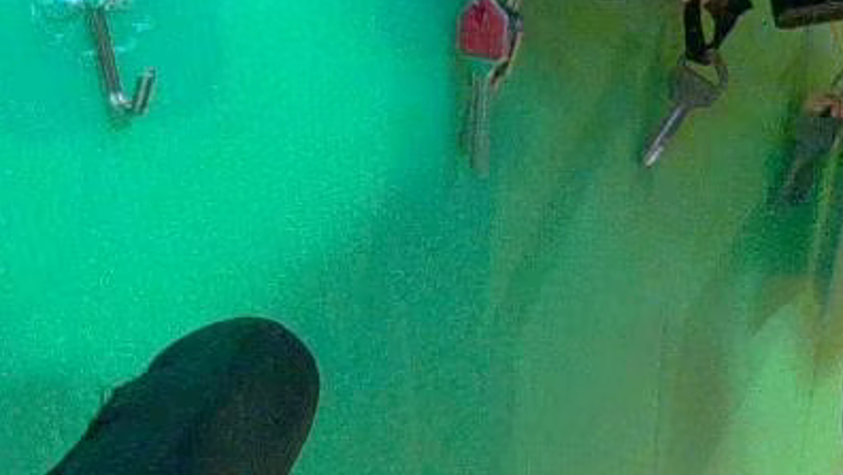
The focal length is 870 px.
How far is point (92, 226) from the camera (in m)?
0.199
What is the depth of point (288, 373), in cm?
9.5
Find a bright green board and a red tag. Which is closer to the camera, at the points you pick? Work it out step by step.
Bright green board: pixel (582, 352), depth ≈ 32.4 cm
Red tag: pixel (486, 26), depth ≈ 24.0 cm
Compare the depths: 24.0 < 32.4
Answer: red tag
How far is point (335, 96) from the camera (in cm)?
22.6
